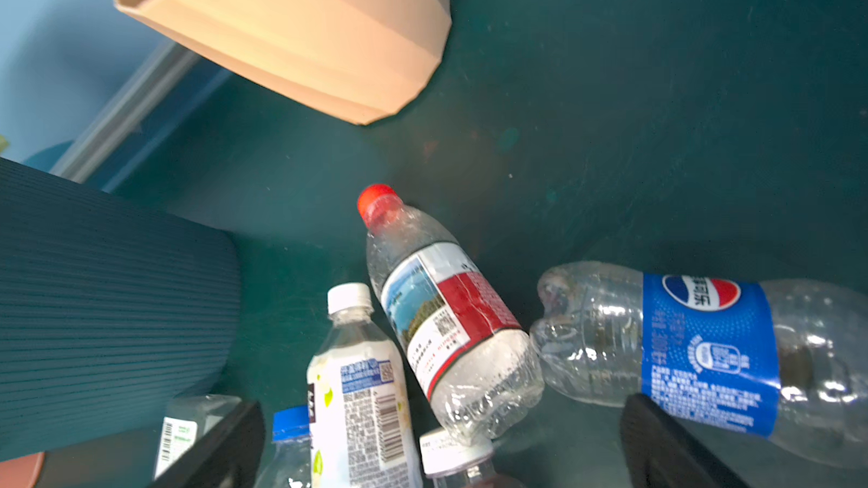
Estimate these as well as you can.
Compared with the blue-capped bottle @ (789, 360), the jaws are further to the left in the image.
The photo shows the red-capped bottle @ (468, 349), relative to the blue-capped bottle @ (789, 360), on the left.
